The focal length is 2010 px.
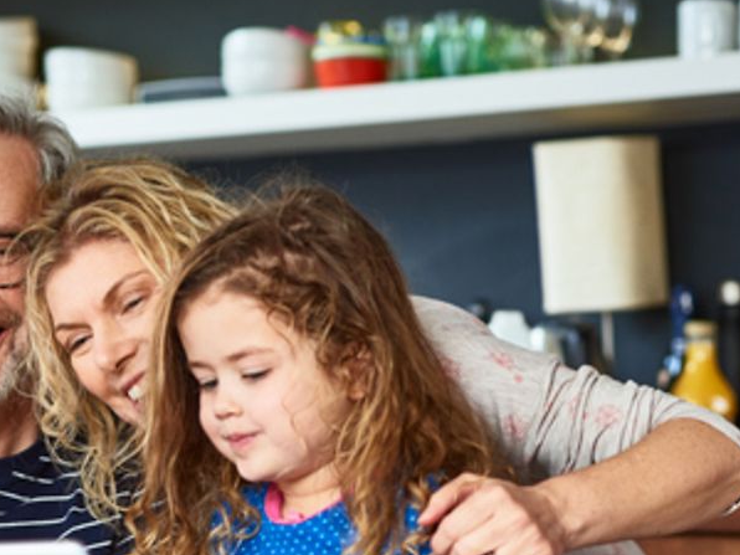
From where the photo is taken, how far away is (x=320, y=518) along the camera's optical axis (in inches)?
62.4

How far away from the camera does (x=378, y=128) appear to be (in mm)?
3973

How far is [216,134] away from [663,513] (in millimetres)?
2595

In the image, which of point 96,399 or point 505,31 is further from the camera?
point 505,31

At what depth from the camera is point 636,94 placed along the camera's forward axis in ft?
11.9

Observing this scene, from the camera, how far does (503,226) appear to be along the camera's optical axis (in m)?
4.13

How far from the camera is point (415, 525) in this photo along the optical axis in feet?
4.99

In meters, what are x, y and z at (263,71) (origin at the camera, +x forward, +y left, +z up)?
(4.05, 0.21, 0.41)

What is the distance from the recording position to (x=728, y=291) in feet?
12.4

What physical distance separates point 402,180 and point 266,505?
263 centimetres

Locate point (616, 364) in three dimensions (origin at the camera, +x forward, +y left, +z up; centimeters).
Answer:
(397, -48, -17)

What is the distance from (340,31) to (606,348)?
822 mm

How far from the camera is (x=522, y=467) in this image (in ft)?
5.80

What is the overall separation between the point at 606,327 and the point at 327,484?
7.92 feet

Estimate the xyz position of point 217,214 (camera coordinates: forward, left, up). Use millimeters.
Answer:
(1826, 138, 58)

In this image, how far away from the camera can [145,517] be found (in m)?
1.77

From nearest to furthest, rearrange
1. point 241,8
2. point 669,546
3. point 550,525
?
point 550,525 → point 669,546 → point 241,8

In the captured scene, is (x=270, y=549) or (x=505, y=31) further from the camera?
(x=505, y=31)

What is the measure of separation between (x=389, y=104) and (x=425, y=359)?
2280mm

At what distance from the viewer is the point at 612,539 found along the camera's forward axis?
154 cm

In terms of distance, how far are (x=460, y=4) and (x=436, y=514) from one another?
290 centimetres

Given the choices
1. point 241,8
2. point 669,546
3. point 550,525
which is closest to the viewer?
point 550,525
